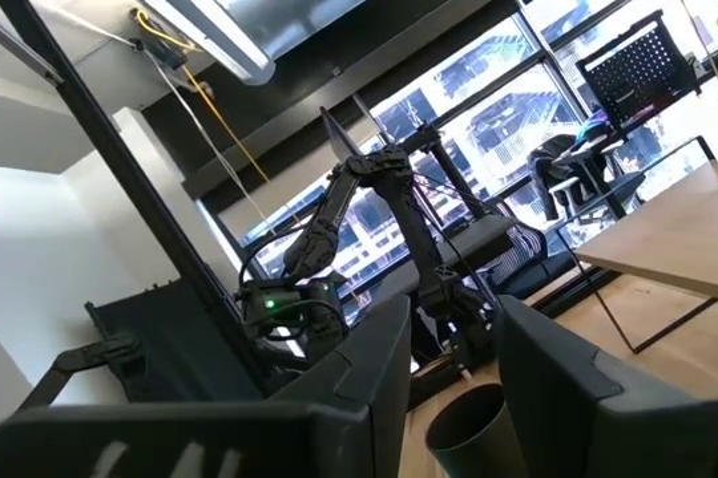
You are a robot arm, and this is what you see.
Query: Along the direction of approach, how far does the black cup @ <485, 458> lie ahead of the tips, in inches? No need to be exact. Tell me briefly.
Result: Looking down the gripper's axis, the fingertips are behind the black cup @ <485, 458> by 5 inches.
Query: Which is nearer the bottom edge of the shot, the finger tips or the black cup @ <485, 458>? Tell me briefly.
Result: The black cup @ <485, 458> is nearer the bottom of the shot than the finger tips.
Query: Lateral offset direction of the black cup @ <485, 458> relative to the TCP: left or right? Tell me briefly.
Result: The lateral correction needed for the black cup @ <485, 458> is to the right.
